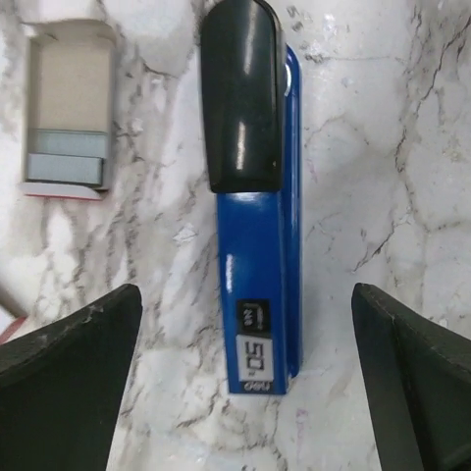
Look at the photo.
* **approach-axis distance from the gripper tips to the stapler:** 4.8 cm
